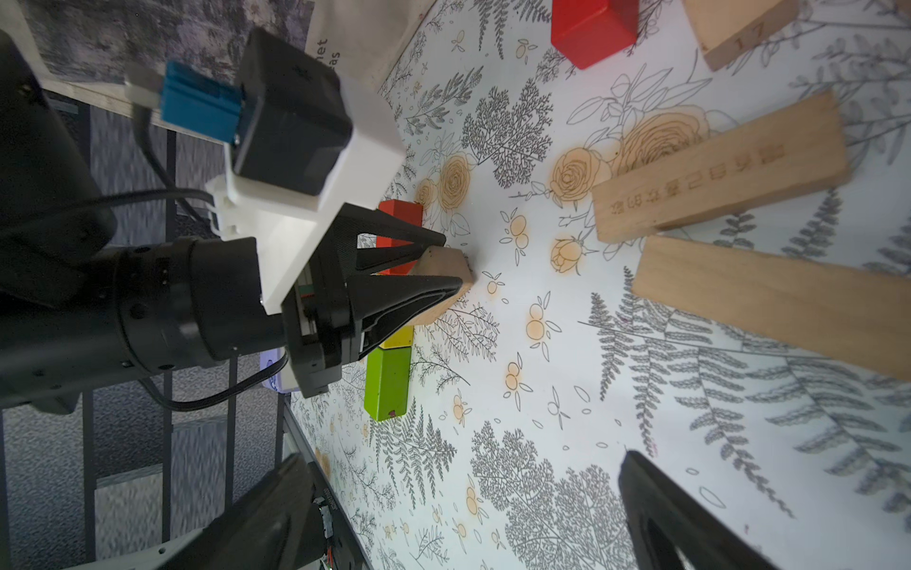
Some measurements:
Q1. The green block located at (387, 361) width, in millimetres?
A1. 38 millimetres

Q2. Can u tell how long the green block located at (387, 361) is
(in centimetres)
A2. Estimated 6.1 centimetres.

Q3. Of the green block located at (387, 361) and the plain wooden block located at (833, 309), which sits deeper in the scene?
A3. It would be the green block.

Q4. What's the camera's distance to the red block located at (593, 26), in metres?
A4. Its depth is about 0.141 metres.

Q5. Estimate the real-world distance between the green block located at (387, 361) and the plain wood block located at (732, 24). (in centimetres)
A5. Somewhere around 27.5 centimetres.

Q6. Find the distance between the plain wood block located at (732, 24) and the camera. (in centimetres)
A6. It's roughly 11.1 centimetres from the lens.

